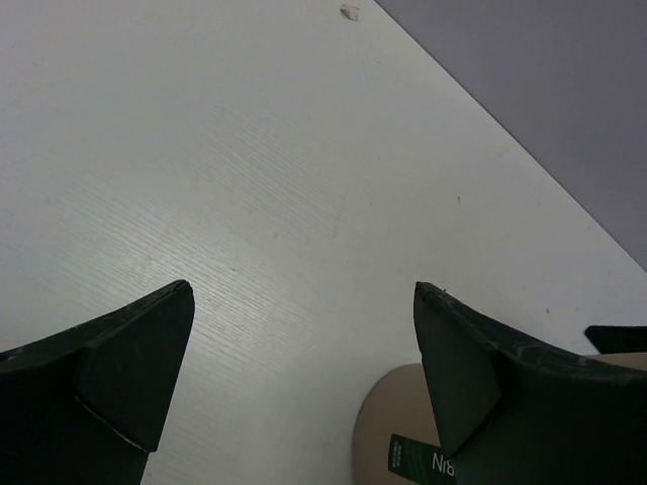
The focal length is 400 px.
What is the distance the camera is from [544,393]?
63 mm

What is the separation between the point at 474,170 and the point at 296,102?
0.866 ft

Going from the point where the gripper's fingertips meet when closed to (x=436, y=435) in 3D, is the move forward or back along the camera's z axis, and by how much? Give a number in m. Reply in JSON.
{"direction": "forward", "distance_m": 0.129}

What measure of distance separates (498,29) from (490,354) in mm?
524

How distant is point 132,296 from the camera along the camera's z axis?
29.8 cm

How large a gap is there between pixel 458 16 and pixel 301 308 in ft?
1.338

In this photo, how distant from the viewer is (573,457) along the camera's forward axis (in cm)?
6.0

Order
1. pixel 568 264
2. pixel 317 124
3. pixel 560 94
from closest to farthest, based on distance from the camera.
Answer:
pixel 317 124 → pixel 560 94 → pixel 568 264

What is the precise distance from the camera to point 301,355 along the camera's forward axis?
352 millimetres

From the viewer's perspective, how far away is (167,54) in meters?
0.354

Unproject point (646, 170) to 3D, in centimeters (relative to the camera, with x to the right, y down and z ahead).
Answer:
(46.5, -10.7, 55.2)

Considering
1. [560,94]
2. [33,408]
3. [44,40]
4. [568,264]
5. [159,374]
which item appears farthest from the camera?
[568,264]

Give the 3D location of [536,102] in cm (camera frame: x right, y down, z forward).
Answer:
(30.0, -19.6, 53.5)

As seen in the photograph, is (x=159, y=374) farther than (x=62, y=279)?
No

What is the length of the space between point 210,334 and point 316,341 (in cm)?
9.7

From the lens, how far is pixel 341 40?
0.462m

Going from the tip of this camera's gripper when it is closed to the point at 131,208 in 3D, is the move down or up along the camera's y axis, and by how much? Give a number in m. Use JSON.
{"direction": "up", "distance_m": 0.046}

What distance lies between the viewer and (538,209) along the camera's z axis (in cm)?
58.1

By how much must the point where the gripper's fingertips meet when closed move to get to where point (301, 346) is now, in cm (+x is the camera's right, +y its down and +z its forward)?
(-0.7, 7.2, 20.5)

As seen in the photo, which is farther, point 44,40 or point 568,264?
point 568,264

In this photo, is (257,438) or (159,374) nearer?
(159,374)

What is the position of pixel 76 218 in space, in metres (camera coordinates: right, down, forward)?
(-0.177, -0.020, 0.291)

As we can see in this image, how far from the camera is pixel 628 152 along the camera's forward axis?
541 millimetres

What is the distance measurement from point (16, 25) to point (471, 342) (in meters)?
0.387

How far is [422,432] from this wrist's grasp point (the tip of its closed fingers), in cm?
20.6

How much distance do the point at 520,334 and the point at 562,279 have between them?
57.5 centimetres

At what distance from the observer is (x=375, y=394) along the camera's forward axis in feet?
1.215
